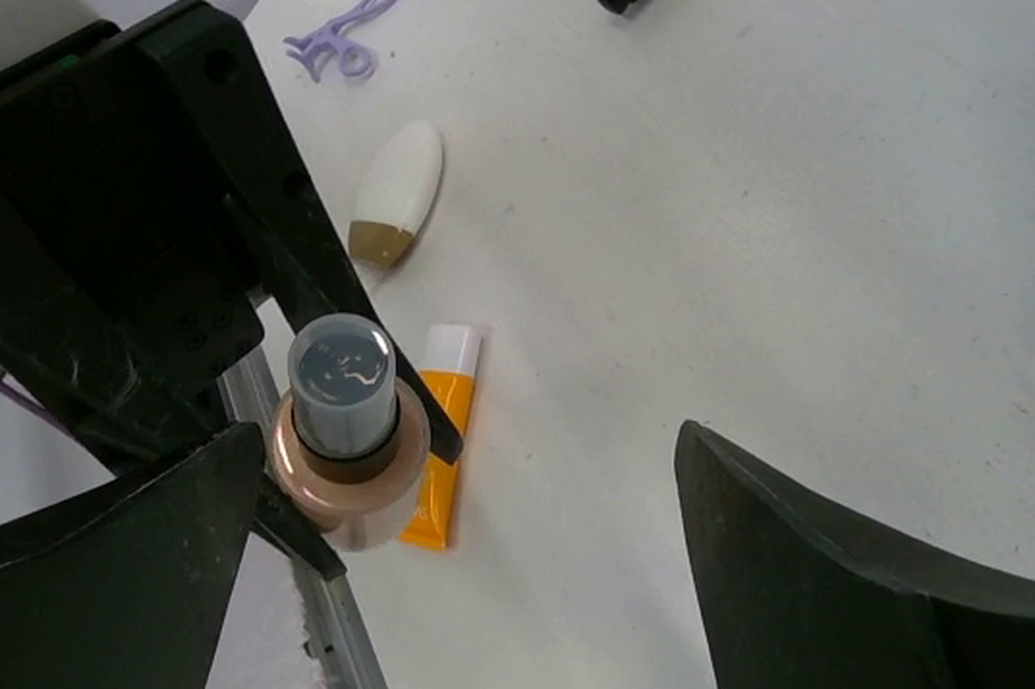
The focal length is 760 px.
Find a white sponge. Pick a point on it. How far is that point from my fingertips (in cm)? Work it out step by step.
Where the fingertips would meet: at (468, 441), depth ≈ 14.9 cm
White sponge: at (400, 190), depth ≈ 46.5 cm
Ahead = object depth - fingertip depth = 46.5 - 14.9 = 31.6 cm
Right of the fingertips ≈ -5.5 cm
Down from the fingertips ≈ -11.9 cm
Straight-line distance = √(ahead² + right² + down²) = √(31.6² + (-5.5)² + (-11.9)²) = 34.2 cm
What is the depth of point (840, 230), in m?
0.309
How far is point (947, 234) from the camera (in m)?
0.284
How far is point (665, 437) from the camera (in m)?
0.331
